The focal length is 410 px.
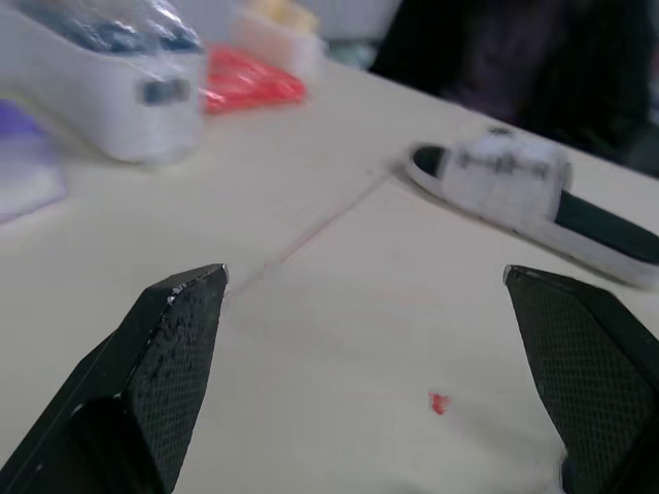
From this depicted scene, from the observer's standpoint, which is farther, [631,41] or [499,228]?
[631,41]

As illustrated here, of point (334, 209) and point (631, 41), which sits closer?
point (334, 209)

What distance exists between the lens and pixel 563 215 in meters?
0.37

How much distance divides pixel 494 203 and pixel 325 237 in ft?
0.55

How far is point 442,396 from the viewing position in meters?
0.22

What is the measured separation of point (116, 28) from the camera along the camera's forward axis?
321 mm

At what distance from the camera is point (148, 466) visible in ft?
0.20

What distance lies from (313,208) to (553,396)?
0.30m

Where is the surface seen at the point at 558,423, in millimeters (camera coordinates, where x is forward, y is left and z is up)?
(77, -44, -34)

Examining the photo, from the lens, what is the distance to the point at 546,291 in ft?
0.27

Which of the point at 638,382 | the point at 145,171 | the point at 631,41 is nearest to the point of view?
the point at 638,382

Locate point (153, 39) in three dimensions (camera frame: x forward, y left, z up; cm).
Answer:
(32.3, 14.2, 16.6)

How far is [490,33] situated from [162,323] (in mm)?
970

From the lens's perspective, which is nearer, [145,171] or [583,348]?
[583,348]

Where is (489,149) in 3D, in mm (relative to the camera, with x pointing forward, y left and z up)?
(369, -145, 89)

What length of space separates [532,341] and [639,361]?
0.098 feet

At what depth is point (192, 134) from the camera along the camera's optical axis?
0.38 meters

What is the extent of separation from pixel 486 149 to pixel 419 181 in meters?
0.07

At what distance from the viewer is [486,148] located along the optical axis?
1.216ft

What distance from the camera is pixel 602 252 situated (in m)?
0.36

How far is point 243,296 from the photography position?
0.852 ft

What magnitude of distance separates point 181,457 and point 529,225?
372 millimetres

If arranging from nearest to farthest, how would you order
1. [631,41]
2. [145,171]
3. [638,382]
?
1. [638,382]
2. [145,171]
3. [631,41]
